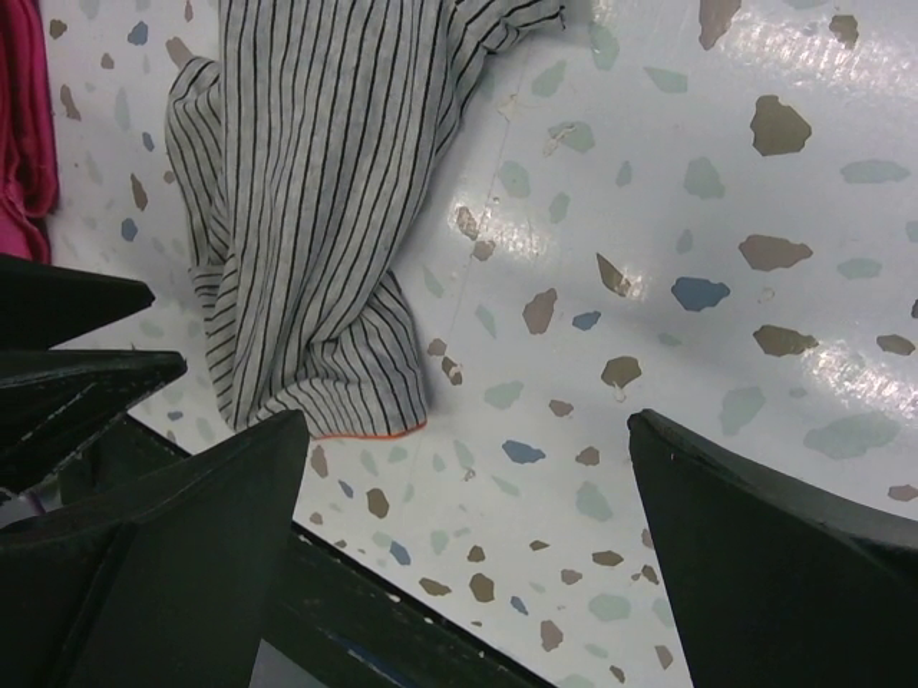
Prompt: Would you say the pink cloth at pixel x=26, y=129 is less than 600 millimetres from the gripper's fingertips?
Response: yes

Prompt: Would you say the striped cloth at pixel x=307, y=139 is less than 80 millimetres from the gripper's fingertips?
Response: no

